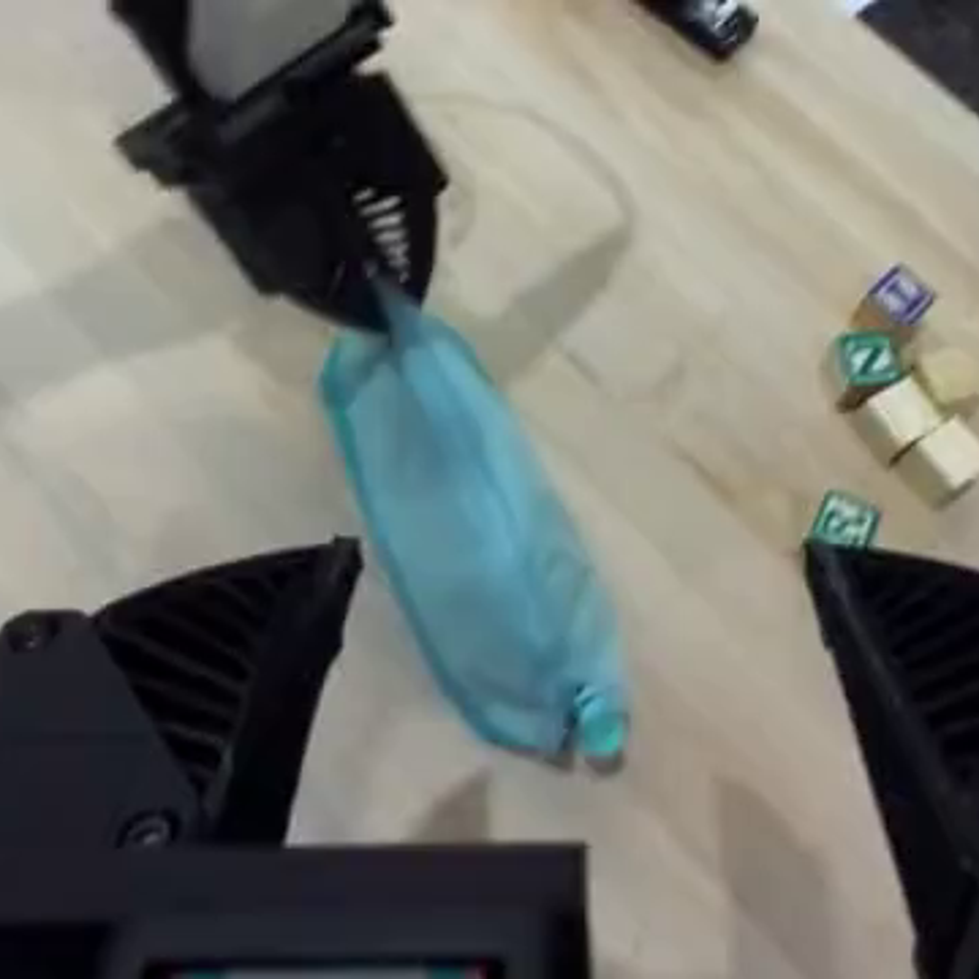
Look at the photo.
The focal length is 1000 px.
<question>What is the longest measurement of the bag at [474, 534] in cm? Format: JSON</question>
<answer>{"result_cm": 20.5}</answer>
<question>Where along the depth axis is the bag at [474, 534], counting from the camera in cm? Format: JSON</question>
<answer>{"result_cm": 42.9}</answer>
